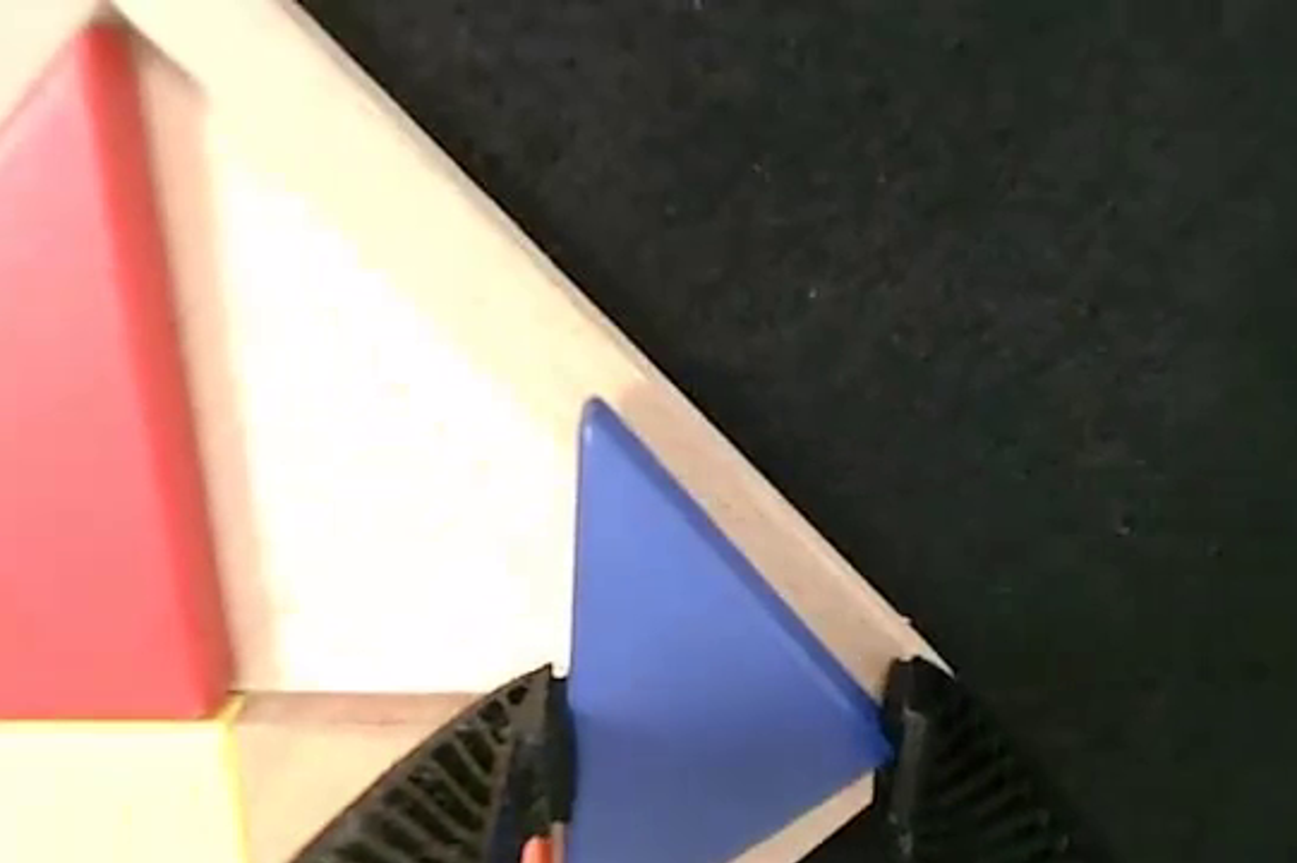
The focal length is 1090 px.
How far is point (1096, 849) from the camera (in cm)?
9.7
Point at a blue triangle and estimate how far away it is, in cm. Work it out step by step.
Pixel: (720, 725)
Endpoints: (569, 680), (863, 692)
Size in pixels = √((863 - 569)² + (692 - 680)²) = 294 px
True size ≈ 3.4 cm
Depth = focal length × true size / size in pixels = 1090 × 3.4 / 294 = 12.6 cm
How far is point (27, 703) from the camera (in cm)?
12.7
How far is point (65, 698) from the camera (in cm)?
12.7
